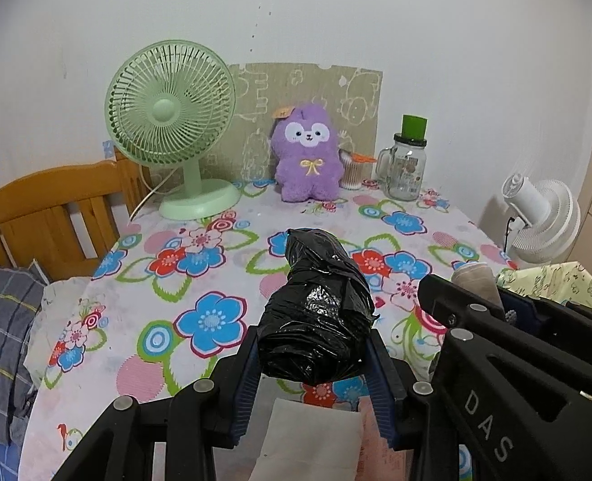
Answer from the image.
What's the camera's distance to the spot at (386, 275), in mm?
=> Roughly 358 millimetres.
Depth reading at the white folded cloth seen at (307, 456), in mm?
=> Roughly 152 millimetres.
How far from the camera would you say the green fan seen at (172, 127) is, in mm?
=> Estimated at 366 millimetres.
Say which is nearer to the lens: the spot at (329, 336) or the purple plush seen at (305, 154).
=> The closer one is the spot at (329, 336).
Depth order question: does the spot at (455, 183) come after the spot at (79, 326) going away from the camera? Yes or no?
=> Yes
Now find how far the spot at (329, 336) is from the white folded cloth seen at (307, 456). Use mm.
=> Looks like 129 millimetres.
